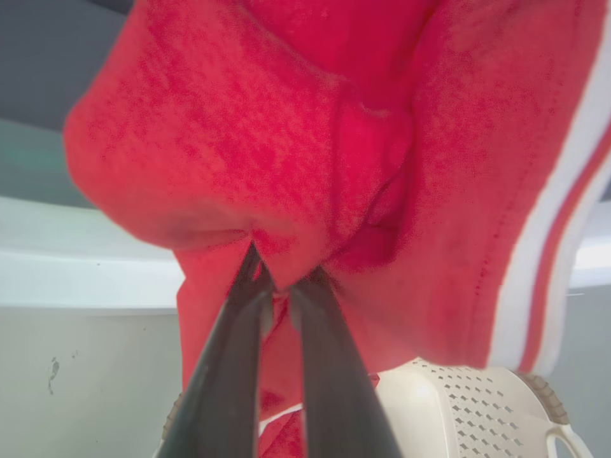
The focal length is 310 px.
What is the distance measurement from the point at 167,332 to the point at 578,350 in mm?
514

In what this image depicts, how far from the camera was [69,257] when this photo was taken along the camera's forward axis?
0.440ft

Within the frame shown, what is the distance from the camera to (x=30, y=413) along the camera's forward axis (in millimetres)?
349

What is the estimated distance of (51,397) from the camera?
1.165 feet

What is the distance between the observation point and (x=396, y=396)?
368 mm

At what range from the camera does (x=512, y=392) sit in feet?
0.893

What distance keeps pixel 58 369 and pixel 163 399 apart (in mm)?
140

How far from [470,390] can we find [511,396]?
0.047 metres

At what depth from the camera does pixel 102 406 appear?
1.167 ft

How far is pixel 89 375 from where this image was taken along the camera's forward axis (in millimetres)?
365

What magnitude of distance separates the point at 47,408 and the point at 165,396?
146mm

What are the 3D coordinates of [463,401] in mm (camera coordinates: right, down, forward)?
(157, 173, 320)

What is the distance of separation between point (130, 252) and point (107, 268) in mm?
15

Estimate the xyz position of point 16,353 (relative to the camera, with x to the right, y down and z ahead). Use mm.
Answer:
(-366, 160, 368)

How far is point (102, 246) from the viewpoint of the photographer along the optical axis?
13.4 centimetres

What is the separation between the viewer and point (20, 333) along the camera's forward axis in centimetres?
37.5

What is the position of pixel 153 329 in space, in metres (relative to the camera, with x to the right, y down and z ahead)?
(-0.189, 0.126, 0.381)

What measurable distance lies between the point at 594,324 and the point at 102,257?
0.549 m
